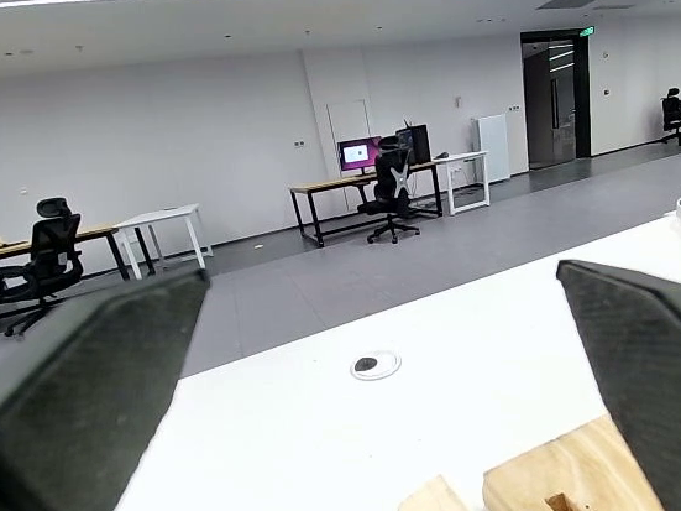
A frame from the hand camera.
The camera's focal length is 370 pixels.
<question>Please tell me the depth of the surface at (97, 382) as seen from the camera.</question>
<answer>63 millimetres</answer>
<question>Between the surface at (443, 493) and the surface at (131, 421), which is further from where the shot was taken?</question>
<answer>the surface at (443, 493)</answer>
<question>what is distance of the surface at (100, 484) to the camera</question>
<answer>63 millimetres</answer>
